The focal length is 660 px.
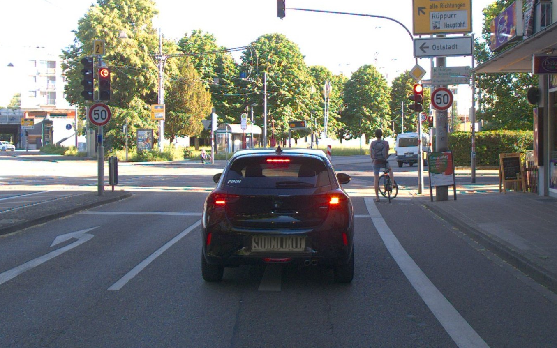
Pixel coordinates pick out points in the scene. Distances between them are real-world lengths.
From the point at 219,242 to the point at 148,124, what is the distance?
2179 inches

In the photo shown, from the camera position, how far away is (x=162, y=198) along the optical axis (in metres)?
18.3

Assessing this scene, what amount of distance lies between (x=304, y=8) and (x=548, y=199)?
31.1 feet

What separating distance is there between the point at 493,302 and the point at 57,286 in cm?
449

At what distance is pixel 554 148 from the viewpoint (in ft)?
54.0

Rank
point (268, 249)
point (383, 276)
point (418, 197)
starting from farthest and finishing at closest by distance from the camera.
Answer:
point (418, 197) > point (383, 276) > point (268, 249)

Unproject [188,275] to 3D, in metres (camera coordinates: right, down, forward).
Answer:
(-1.03, 1.11, 7.77)

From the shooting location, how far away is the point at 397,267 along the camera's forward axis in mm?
8346

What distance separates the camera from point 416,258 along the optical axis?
29.2ft

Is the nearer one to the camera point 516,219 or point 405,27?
point 516,219

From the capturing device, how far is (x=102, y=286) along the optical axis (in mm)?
7082

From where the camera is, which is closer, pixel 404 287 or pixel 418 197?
pixel 404 287

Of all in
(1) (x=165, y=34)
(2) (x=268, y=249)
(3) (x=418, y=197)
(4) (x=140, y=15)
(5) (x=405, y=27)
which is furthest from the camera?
(1) (x=165, y=34)

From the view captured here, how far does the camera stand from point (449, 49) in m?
17.2

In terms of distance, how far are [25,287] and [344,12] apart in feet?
50.9

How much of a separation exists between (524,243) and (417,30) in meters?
9.25

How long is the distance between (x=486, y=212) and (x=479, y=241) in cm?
317

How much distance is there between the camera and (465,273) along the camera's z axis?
7.95 m

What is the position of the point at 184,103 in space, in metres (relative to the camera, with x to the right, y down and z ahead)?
(-8.91, -6.38, 63.06)

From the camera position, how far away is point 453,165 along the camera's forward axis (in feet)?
120

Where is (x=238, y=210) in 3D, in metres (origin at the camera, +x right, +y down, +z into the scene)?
(-0.42, 0.37, 7.07)

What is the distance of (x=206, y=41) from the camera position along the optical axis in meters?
76.2

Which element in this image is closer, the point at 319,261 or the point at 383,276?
the point at 319,261
